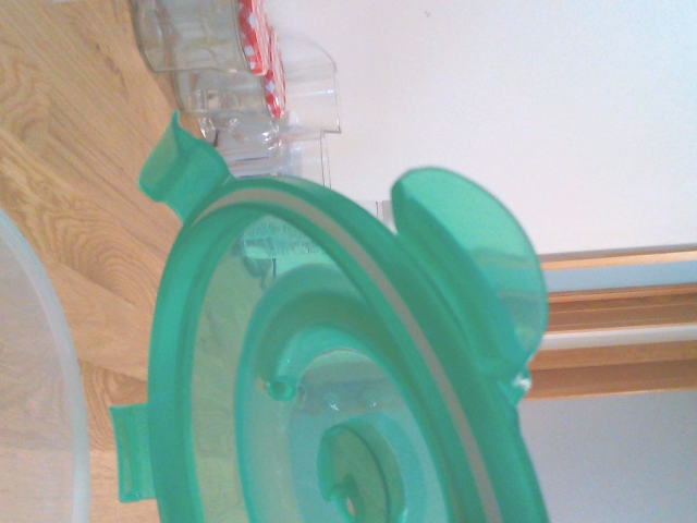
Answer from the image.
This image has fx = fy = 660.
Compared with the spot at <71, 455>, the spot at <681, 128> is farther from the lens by 65.5 centimetres.
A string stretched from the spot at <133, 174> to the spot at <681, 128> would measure 71.9 centimetres.
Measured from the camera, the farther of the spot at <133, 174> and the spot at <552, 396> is the spot at <552, 396>.
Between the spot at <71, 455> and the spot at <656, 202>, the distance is 99.8 centimetres.
